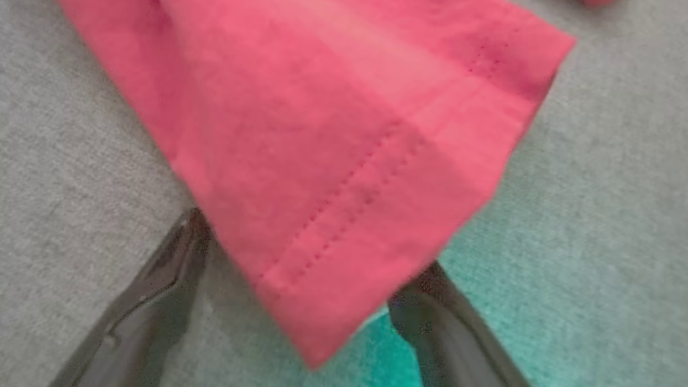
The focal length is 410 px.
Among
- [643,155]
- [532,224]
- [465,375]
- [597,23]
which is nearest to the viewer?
[465,375]

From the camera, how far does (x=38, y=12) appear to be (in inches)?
3.91

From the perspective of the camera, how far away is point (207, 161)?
3.20 inches

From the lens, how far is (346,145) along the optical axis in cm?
7.0

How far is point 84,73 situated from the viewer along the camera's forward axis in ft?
0.317

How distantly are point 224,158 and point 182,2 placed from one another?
0.036 metres

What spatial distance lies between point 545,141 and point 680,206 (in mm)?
47

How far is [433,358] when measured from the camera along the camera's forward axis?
0.245ft

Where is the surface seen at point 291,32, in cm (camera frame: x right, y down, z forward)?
(-1.0, -3.0, 7.6)

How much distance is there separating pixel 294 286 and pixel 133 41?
7.3cm

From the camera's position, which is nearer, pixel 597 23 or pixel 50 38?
pixel 50 38

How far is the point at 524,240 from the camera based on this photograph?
4.49 inches

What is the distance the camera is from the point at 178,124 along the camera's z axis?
0.095 m

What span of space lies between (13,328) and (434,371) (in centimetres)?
8.3

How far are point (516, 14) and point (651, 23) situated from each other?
11.2 cm

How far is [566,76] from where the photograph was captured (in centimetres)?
14.6

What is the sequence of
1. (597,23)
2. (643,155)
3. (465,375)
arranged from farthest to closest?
1. (597,23)
2. (643,155)
3. (465,375)

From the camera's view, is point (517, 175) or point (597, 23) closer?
point (517, 175)

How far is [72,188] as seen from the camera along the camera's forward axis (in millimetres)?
87

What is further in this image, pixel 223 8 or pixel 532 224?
pixel 532 224

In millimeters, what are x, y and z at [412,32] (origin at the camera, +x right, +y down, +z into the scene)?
(18, -43, 113)

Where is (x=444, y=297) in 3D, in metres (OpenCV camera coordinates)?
(0.018, 0.019, 0.079)

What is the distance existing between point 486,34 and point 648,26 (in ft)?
0.377
